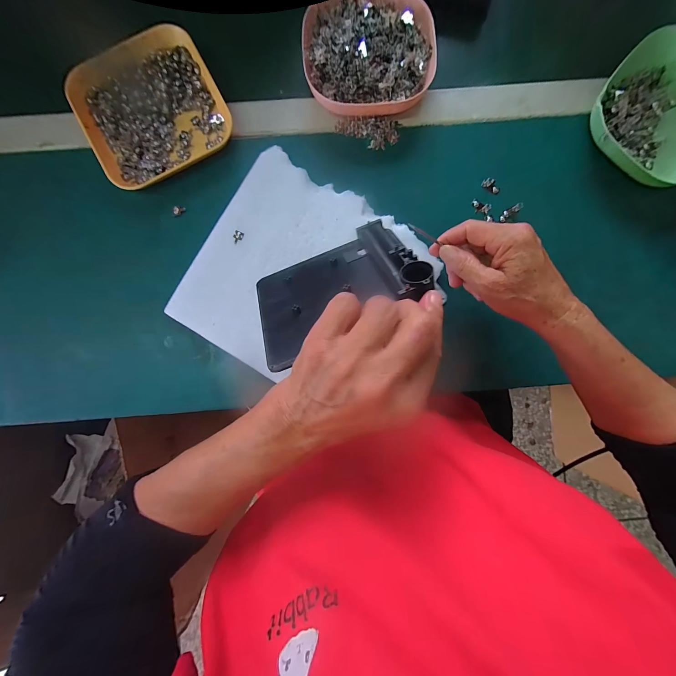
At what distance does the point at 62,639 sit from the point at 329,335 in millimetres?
245

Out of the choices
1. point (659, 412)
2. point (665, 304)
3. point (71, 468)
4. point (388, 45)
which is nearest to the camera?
point (659, 412)

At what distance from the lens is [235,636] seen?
17.8 centimetres

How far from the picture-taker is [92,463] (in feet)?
2.552

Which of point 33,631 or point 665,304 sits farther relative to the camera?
point 665,304

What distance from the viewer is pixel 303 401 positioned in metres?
0.175

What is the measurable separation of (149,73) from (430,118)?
0.310 m

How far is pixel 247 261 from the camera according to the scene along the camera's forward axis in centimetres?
30.7

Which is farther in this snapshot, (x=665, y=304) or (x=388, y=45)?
(x=665, y=304)

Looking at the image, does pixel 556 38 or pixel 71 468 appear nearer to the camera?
pixel 556 38

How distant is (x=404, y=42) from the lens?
294mm

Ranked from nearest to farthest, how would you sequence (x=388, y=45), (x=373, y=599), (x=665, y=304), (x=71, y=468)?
(x=373, y=599)
(x=388, y=45)
(x=665, y=304)
(x=71, y=468)

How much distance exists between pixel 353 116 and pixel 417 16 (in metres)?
0.120

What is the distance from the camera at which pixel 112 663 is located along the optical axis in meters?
0.180

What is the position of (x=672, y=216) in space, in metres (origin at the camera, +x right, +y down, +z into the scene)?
(0.375, -0.136, 0.319)

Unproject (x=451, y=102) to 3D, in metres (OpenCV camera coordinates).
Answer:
(0.123, -0.256, 0.310)

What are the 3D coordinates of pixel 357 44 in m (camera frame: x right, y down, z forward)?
(0.020, -0.298, 0.289)

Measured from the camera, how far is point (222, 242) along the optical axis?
0.305 meters

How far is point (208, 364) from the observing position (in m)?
0.323

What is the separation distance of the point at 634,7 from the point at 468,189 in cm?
26.7

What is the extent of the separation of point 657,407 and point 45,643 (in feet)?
1.431

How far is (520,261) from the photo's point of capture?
0.219 meters

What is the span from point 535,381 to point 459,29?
16.12 inches
